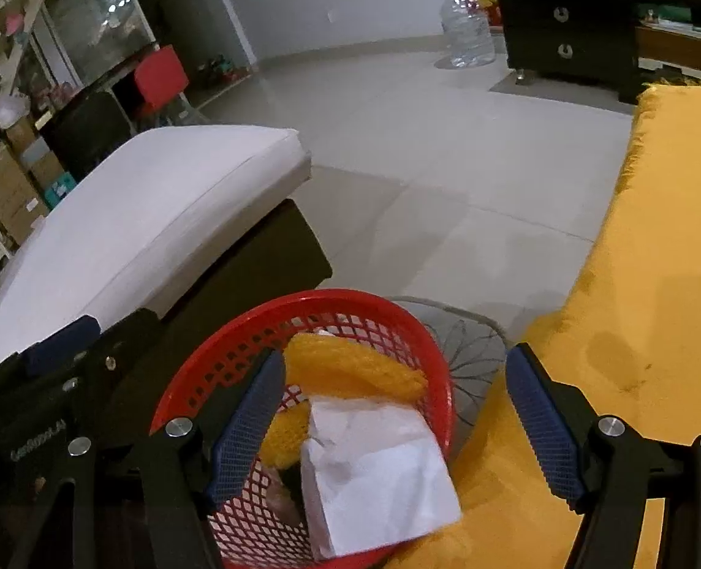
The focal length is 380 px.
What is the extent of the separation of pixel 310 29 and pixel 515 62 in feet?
6.180

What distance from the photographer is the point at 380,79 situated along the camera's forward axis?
5.555 ft

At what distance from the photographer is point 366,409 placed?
0.188 m

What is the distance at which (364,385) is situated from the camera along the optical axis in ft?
0.654

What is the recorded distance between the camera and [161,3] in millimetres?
3312

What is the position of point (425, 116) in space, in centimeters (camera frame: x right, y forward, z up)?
(26.4, 126.1, 61.0)

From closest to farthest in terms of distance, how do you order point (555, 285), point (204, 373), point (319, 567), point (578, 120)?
point (319, 567)
point (204, 373)
point (555, 285)
point (578, 120)

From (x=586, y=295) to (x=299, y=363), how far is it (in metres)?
0.174

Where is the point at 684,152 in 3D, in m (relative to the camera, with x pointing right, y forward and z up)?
(0.303, 0.228, 0.118)

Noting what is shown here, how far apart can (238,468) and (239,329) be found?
211 millimetres

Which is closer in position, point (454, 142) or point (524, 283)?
point (524, 283)

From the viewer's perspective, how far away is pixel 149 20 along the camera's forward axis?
11.006 ft

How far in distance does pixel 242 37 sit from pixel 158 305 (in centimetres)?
353.1

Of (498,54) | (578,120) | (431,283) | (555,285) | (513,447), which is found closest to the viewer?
(513,447)

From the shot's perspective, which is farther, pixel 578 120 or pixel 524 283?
pixel 578 120

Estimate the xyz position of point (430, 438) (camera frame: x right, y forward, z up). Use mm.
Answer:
(35, 160, -71)

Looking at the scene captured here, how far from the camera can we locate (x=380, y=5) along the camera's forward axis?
1.809 metres

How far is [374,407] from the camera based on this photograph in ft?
0.618

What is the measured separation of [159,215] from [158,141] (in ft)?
1.196

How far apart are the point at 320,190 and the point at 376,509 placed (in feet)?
3.640

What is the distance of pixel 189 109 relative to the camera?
2365mm

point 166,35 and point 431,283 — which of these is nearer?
point 431,283

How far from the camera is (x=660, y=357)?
15.2 cm
